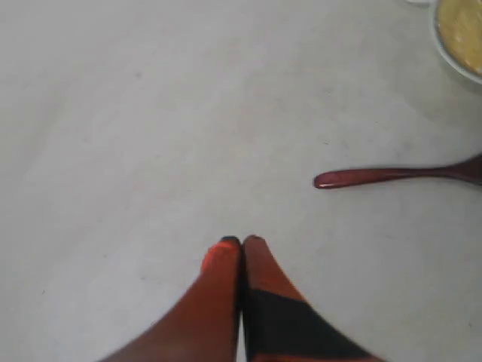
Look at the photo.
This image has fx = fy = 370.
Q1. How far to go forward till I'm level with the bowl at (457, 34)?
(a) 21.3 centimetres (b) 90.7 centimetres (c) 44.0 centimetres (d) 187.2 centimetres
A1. (a)

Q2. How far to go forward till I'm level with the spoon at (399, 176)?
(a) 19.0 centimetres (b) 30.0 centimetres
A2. (a)

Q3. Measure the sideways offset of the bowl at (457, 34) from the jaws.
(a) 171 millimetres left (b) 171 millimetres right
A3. (b)

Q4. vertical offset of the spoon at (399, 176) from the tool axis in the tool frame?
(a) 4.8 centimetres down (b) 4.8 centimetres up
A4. (a)

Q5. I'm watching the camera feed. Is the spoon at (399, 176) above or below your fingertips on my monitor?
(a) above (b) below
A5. (a)

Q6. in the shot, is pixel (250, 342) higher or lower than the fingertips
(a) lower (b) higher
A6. (a)

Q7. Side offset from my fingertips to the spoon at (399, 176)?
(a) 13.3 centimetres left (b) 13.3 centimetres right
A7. (b)

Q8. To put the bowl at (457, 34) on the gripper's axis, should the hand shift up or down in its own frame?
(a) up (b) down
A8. (a)

